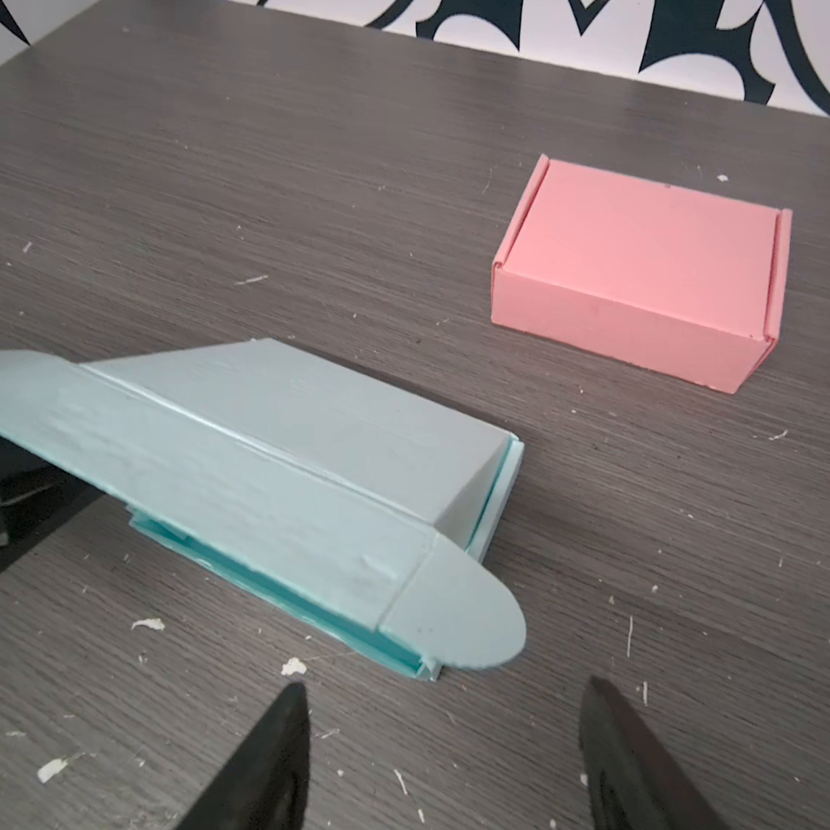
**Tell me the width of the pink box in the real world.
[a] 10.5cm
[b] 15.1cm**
[b] 15.1cm

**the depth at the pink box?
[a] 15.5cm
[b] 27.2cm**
[b] 27.2cm

